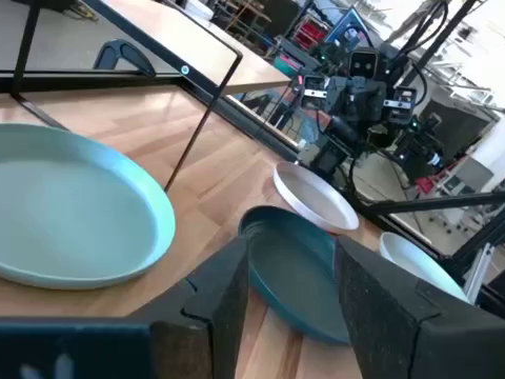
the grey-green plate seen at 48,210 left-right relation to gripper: Left
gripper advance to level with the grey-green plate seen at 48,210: 0.164 meters
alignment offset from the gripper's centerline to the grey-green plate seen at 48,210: Left 0.192 meters / down 0.055 meters
